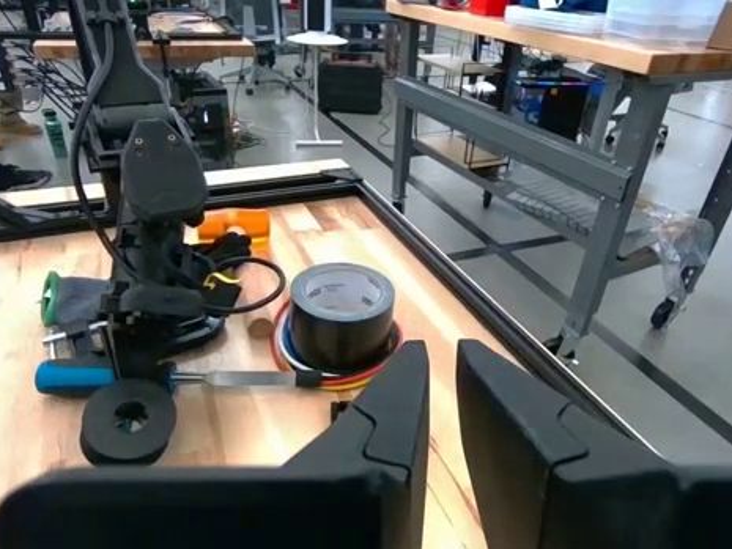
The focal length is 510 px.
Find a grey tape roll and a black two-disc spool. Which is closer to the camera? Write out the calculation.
Grey tape roll: pixel (343, 293), depth ~ 52.8 cm
Black two-disc spool: pixel (129, 414), depth ~ 43.2 cm
Depths: 43.2 < 52.8
Closer: black two-disc spool
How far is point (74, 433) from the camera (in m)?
0.439
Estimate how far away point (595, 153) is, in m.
1.442
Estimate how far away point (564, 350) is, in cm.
168.6
